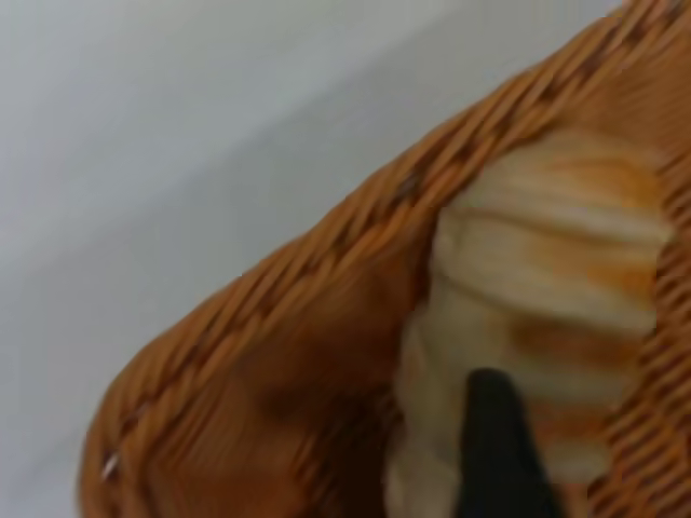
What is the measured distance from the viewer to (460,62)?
0.269 metres

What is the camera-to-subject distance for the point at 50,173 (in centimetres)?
25.9

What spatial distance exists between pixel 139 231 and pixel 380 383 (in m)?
0.109

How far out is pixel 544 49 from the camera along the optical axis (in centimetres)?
27.1

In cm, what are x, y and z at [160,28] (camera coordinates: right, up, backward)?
(-7.8, 9.7, -27.1)

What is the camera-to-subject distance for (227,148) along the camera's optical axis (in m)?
0.261

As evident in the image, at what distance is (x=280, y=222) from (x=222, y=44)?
0.257ft

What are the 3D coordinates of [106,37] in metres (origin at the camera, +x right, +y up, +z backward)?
(-0.099, 0.093, -0.270)

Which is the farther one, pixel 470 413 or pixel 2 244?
pixel 2 244

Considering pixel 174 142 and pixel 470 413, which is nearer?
pixel 470 413

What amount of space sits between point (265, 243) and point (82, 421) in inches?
3.62

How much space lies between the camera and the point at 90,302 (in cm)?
24.9

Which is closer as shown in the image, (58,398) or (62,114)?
(58,398)

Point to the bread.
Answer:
[550, 259]

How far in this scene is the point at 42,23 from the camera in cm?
27.1

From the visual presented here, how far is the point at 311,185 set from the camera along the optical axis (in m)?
0.259

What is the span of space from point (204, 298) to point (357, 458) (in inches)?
3.22

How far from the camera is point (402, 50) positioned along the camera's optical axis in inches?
10.63
